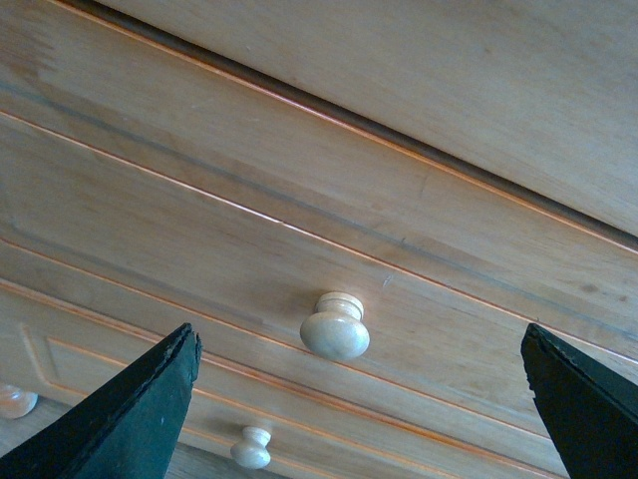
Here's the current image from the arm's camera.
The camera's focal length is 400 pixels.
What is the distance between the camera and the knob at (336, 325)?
139 mm.
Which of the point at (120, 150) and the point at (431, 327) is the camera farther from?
The point at (431, 327).
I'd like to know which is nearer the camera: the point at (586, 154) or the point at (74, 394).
The point at (586, 154).
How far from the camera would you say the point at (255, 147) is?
115 mm.
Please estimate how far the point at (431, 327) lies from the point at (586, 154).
82 mm.
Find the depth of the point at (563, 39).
83 mm.
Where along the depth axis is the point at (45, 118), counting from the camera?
121 mm.
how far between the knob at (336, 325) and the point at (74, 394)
230 mm.
